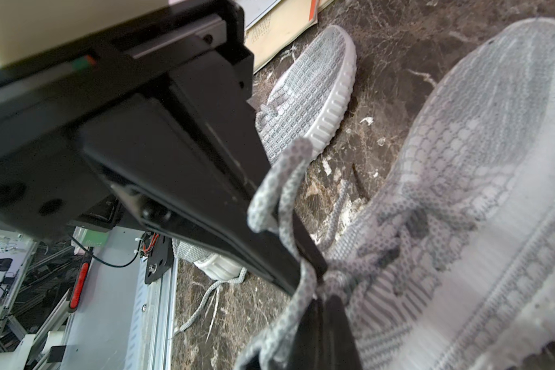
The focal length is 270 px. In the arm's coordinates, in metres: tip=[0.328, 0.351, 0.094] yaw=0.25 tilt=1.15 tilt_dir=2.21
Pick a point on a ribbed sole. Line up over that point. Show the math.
Ribbed sole: pixel (551, 312)
Going straight down, the gripper lands at: (372, 318)
Offset right in the picture: about 0.062 m
Offset up in the picture: about 0.002 m
Picture right, in the arm's axes = (cos(yaw), sin(yaw)) = (cos(0.25), sin(0.25)) = (0.969, 0.247)
Picture up, in the arm's axes = (-sin(yaw), cos(yaw)) = (-0.247, 0.969)
Move = offset right * picture right + offset up * picture up = 0.062 * (0.969, 0.247) + 0.002 * (-0.247, 0.969) = (0.060, 0.017) m
Target = tip + move = (0.328, 0.351) + (0.060, 0.017) = (0.388, 0.368) m
Distance to move = sqrt(0.060^2 + 0.017^2) = 0.062 m
Lined up already (within 0.02 m)? 0.062 >= 0.02, so no
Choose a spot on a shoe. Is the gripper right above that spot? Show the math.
Shoe: pixel (303, 110)
Going straight down, the gripper lands at: (372, 318)
Offset right in the picture: about -0.057 m
Offset up in the picture: about 0.146 m
Picture right, in the arm's axes = (cos(yaw), sin(yaw)) = (cos(0.25), sin(0.25)) = (0.969, 0.247)
Picture up, in the arm's axes = (-sin(yaw), cos(yaw)) = (-0.247, 0.969)
Move = offset right * picture right + offset up * picture up = -0.057 * (0.969, 0.247) + 0.146 * (-0.247, 0.969) = (-0.091, 0.127) m
Target = tip + move = (0.328, 0.351) + (-0.091, 0.127) = (0.237, 0.478) m
Distance to move = sqrt((-0.091)^2 + 0.127^2) = 0.156 m
Lined up (within 0.02 m)? 0.156 >= 0.02, so no
